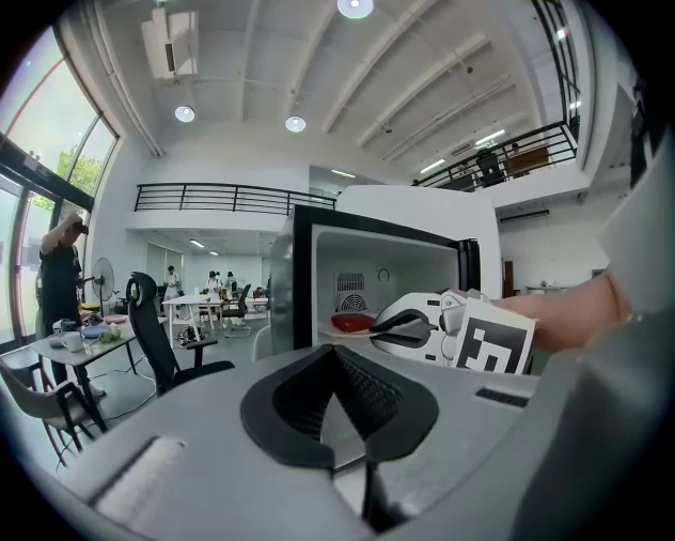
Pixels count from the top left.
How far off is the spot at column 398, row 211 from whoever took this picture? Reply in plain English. From the lens, the spot at column 398, row 211 is about 2.74 metres away.
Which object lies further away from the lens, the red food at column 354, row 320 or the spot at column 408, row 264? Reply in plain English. Between the red food at column 354, row 320 and the spot at column 408, row 264, the greater distance from the camera belongs to the spot at column 408, row 264.
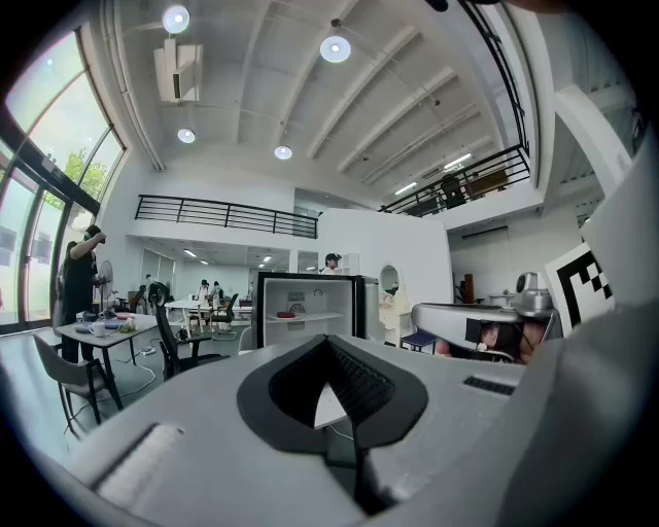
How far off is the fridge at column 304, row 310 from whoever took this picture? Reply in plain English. From the lens, the fridge at column 304, row 310 is about 0.77 metres away.
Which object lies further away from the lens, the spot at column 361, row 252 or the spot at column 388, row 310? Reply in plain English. Between the spot at column 361, row 252 and the spot at column 388, row 310, the greater distance from the camera belongs to the spot at column 361, row 252.
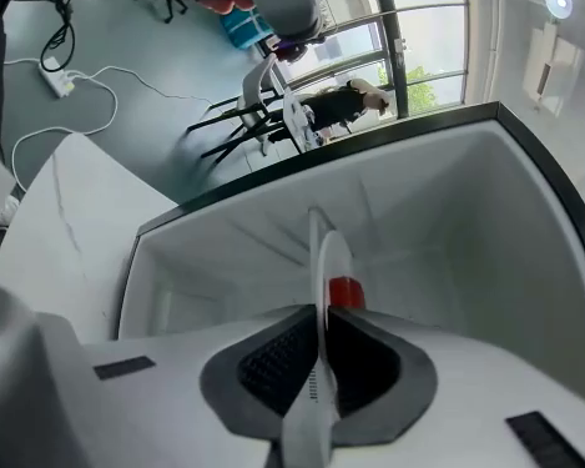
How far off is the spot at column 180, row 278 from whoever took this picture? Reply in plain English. From the lens, the spot at column 180, row 278 is about 0.28 metres away.
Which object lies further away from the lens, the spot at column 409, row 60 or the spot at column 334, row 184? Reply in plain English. Between the spot at column 409, row 60 and the spot at column 334, row 184, the greater distance from the camera belongs to the spot at column 409, row 60.
